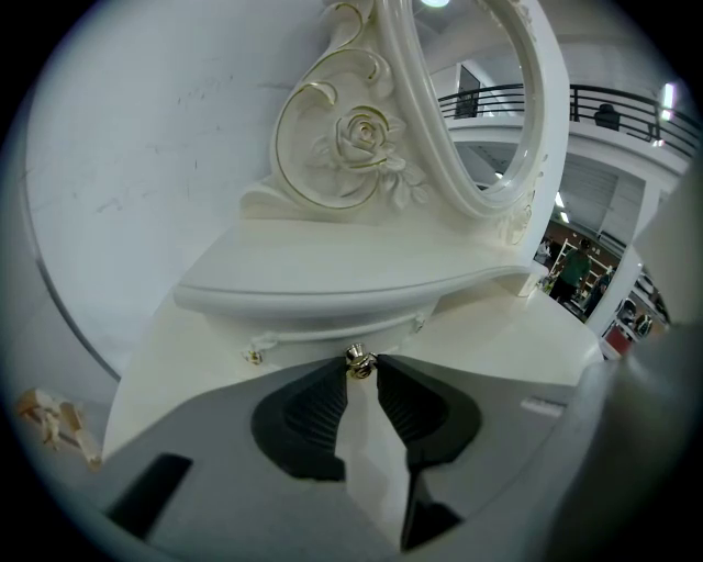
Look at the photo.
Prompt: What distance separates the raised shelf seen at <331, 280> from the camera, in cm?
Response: approximately 8.4 cm

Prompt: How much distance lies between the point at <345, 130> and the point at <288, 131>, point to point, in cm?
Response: approximately 5.4 cm

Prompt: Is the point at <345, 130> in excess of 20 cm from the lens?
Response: nope

